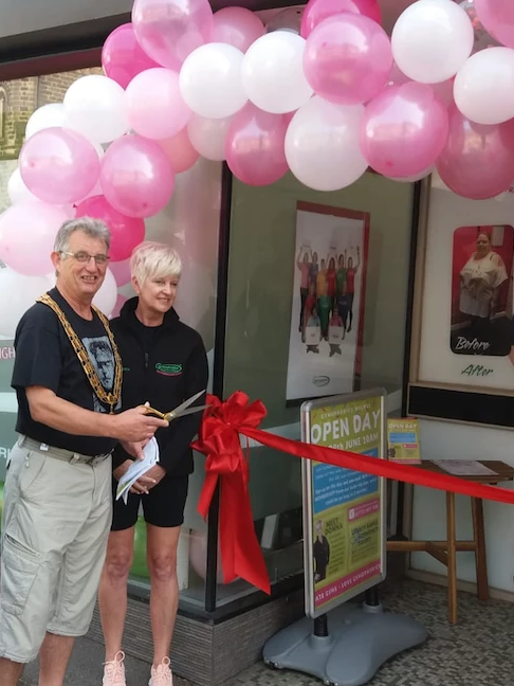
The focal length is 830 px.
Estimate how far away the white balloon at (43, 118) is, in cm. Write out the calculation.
Endpoints: (25, 127), (65, 114)
True size ≈ 17.3 cm
Size in pixels = sqrt((65 - 25)^2 + (127 - 114)^2) = 42 px
Depth = focal length * true size / size in pixels = 830 * 17.3 / 42 = 341.9 cm
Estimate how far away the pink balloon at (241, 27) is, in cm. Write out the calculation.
Endpoints: (211, 31), (266, 30)
True size ≈ 19.9 cm
Size in pixels = sqrt((266 - 211)^2 + (31 - 30)^2) = 55 px
Depth = focal length * true size / size in pixels = 830 * 19.9 / 55 = 300.3 cm
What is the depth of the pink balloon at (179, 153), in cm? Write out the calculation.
Endpoints: (173, 136), (190, 168)
True size ≈ 13.9 cm
Size in pixels = sqrt((190 - 173)^2 + (168 - 136)^2) = 36 px
Depth = focal length * true size / size in pixels = 830 * 13.9 / 36 = 320.5 cm
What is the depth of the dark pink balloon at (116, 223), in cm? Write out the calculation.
Endpoints: (84, 199), (129, 257)
True size ≈ 29.3 cm
Size in pixels = sqrt((129 - 84)^2 + (257 - 199)^2) = 73 px
Depth = focal length * true size / size in pixels = 830 * 29.3 / 73 = 333.1 cm
